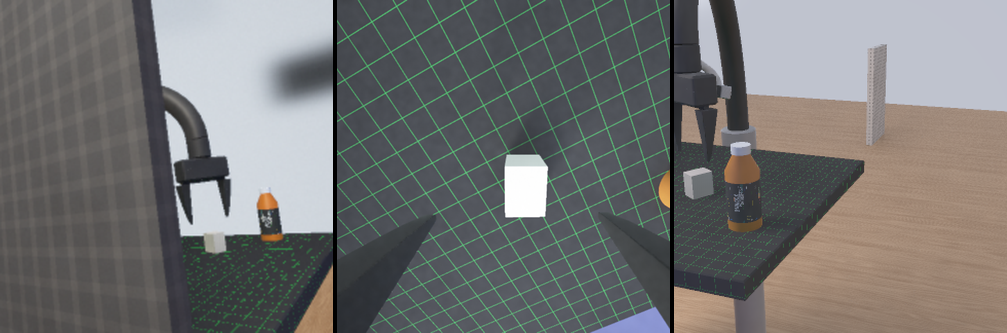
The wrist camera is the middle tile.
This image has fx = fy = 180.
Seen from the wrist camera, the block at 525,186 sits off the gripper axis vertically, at 0.008 m up.
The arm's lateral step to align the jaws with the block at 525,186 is 0.006 m to the right.
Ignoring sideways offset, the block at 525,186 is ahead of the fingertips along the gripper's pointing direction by 0.029 m.
